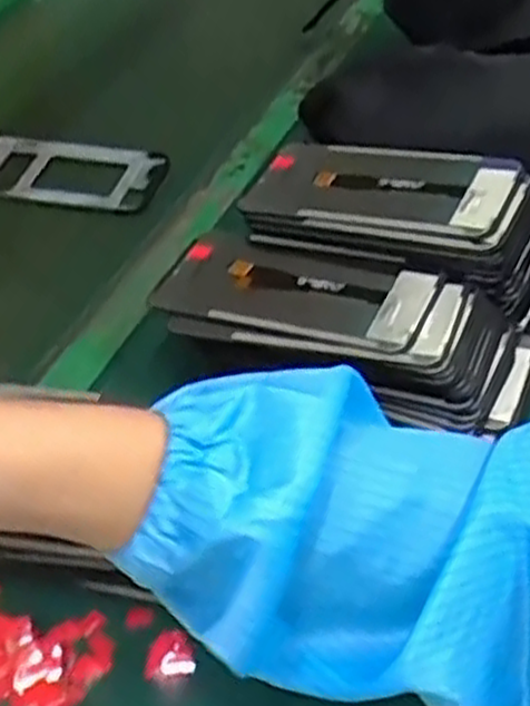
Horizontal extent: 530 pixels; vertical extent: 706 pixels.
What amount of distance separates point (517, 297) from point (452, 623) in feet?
0.73

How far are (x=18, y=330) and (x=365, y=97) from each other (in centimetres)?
29.3

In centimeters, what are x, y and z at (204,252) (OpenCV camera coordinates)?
(-3.6, -5.9, 51.3)

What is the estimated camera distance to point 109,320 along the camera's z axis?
1.906ft

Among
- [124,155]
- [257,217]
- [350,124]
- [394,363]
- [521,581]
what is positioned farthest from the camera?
[124,155]

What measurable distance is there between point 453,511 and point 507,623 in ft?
0.16

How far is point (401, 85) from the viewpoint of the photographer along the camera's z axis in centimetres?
56.5

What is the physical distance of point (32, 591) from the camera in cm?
43.1

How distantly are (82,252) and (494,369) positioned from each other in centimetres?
32.7

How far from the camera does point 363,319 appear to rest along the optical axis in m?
0.46

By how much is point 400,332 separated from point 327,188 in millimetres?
119

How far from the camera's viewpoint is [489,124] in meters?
0.52

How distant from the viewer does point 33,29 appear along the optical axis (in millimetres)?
926

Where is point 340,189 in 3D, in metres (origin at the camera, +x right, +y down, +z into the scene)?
(0.044, -0.094, 0.502)

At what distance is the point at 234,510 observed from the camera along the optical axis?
0.28 meters

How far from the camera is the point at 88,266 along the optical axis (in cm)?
63.2

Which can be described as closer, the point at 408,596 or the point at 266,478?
the point at 266,478

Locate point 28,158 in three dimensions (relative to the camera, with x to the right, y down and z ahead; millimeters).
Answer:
(-195, -160, 728)

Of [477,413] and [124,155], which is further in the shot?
[124,155]

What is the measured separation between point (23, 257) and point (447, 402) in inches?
14.25

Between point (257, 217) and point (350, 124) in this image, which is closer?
point (257, 217)

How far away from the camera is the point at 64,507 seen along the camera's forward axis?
0.946 ft

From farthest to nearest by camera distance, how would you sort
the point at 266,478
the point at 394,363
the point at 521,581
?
the point at 394,363 → the point at 521,581 → the point at 266,478
